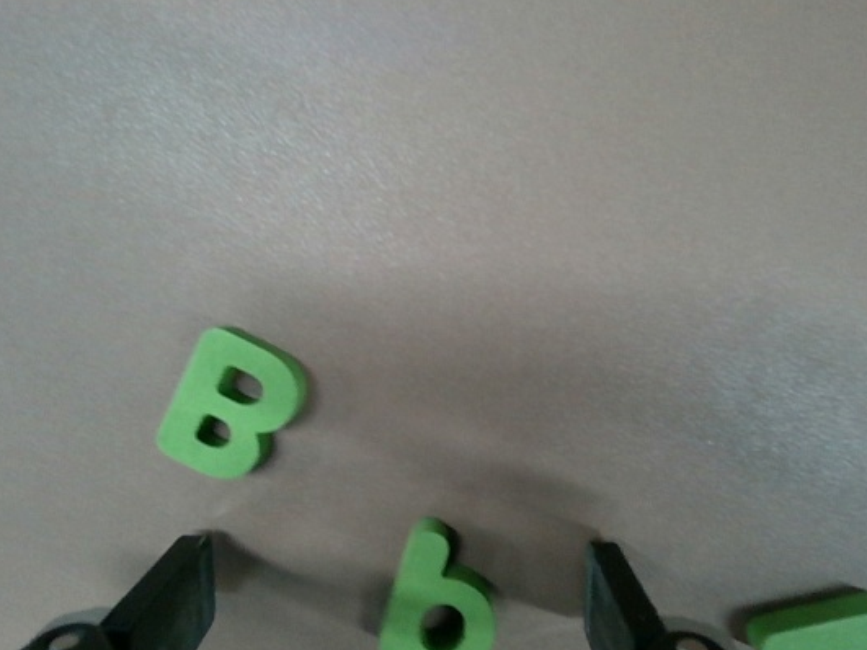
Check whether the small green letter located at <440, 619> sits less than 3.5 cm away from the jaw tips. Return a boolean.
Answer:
true
